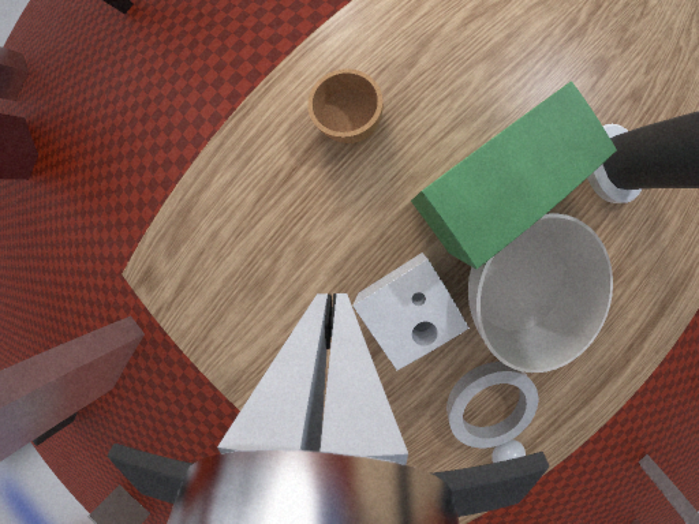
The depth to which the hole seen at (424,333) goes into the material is 0.038 m.
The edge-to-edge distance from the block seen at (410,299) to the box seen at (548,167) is 0.021 m.
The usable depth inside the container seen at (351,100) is 0.035 m.
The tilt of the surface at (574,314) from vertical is 11°.
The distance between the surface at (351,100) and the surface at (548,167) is 0.201 m.
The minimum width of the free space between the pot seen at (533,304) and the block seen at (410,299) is 0.006 m.
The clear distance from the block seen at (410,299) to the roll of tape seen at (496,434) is 0.068 m.
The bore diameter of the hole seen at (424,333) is 0.023 m.
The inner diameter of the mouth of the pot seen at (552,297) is 0.132 m.
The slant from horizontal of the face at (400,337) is 0°.
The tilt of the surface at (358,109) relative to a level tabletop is 0°.
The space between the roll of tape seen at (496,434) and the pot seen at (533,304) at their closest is 0.028 m.
